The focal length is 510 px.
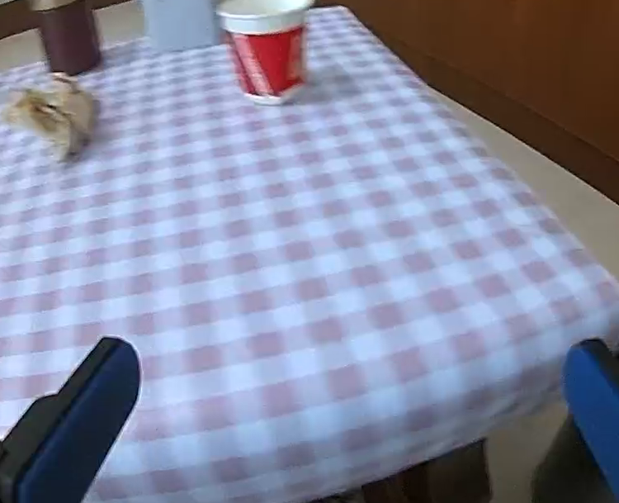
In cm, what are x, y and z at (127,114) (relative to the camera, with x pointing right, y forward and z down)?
(-15.9, 40.6, -11.5)

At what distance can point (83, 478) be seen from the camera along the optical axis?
8.5cm

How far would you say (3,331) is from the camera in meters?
0.237

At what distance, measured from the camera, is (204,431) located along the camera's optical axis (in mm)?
200

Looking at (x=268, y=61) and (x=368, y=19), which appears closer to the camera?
(x=268, y=61)

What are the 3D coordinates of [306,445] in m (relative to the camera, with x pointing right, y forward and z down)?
(-0.002, 0.206, 0.083)

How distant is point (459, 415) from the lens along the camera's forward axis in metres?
0.222

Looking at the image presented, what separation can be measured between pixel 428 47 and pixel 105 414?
4.648 feet

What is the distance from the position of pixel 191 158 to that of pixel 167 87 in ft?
0.441

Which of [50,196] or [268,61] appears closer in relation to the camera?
[50,196]

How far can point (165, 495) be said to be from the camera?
0.203 metres

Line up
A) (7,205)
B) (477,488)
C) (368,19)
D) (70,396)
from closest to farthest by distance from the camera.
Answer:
(70,396) → (7,205) → (477,488) → (368,19)

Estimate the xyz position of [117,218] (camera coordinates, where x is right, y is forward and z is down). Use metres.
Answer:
(-0.121, 0.302, -0.019)

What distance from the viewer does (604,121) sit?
912 mm

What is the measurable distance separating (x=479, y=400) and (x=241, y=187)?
0.630 ft

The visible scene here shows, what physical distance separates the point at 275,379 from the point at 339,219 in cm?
11.0

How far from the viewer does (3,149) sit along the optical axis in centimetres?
38.3

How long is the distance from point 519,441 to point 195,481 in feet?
1.840

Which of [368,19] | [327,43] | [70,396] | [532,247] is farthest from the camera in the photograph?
[368,19]

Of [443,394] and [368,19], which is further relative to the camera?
[368,19]

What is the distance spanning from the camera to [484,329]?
0.225 m

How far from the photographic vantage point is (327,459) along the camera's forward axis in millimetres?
213

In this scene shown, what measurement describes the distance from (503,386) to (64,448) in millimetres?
197
